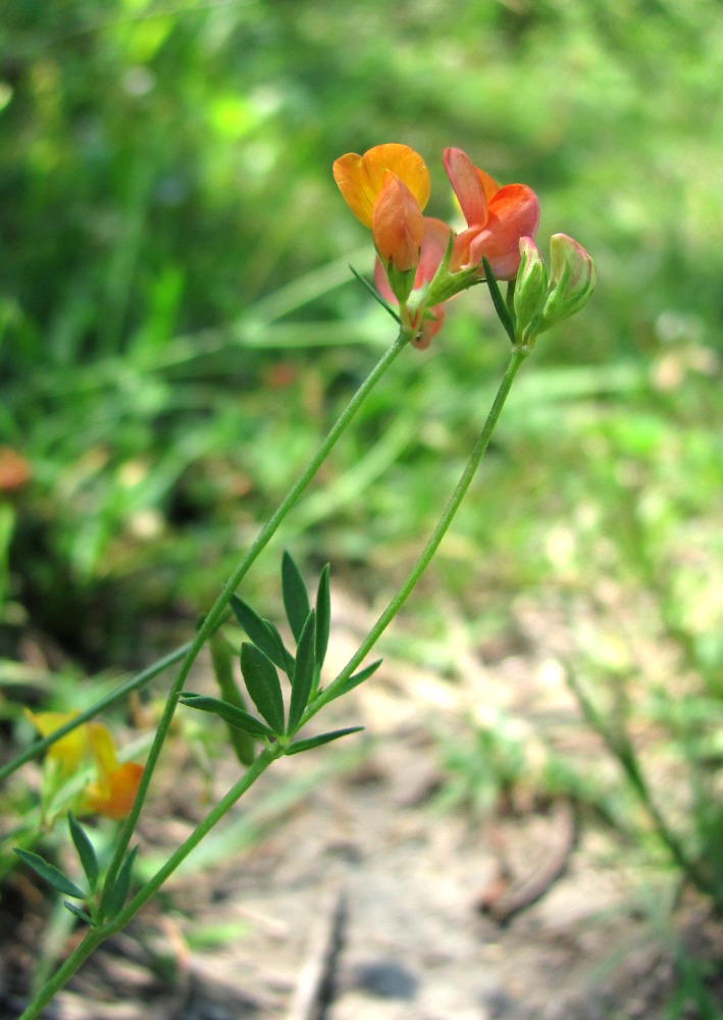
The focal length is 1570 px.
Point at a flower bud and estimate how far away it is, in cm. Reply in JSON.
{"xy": [529, 290], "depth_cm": 16.5}
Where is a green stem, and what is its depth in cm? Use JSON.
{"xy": [230, 590], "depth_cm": 16.3}
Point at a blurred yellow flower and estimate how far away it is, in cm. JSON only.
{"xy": [104, 758], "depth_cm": 18.8}
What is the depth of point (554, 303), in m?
0.166
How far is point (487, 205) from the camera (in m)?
0.173
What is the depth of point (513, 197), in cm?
17.1
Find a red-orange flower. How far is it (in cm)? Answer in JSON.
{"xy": [489, 217], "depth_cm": 17.1}
